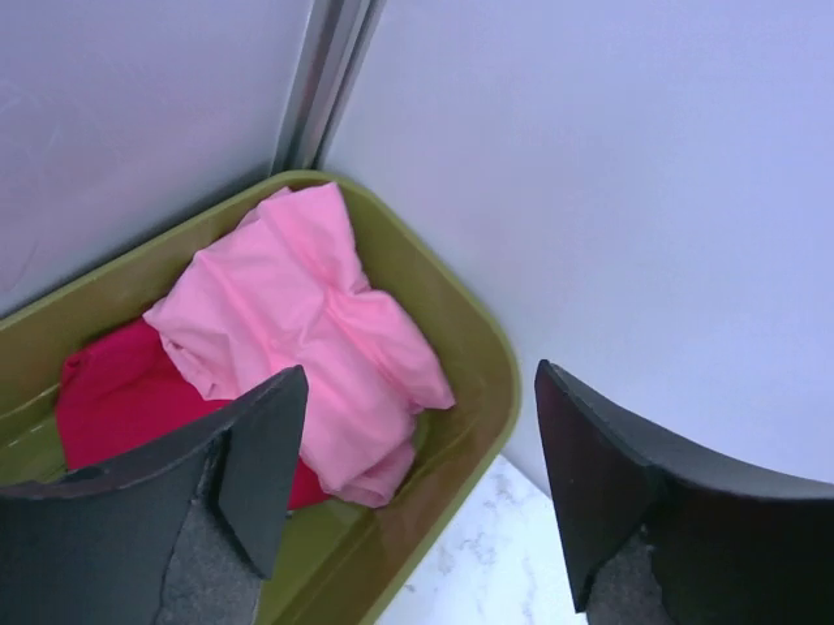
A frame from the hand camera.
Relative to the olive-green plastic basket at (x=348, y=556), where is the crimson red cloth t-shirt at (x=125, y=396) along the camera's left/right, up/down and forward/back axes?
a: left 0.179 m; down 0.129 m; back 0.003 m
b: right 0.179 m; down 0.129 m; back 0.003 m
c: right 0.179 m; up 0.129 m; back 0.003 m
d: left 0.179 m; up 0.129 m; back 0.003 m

d

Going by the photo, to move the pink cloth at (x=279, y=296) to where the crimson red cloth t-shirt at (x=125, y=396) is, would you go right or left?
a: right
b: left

b

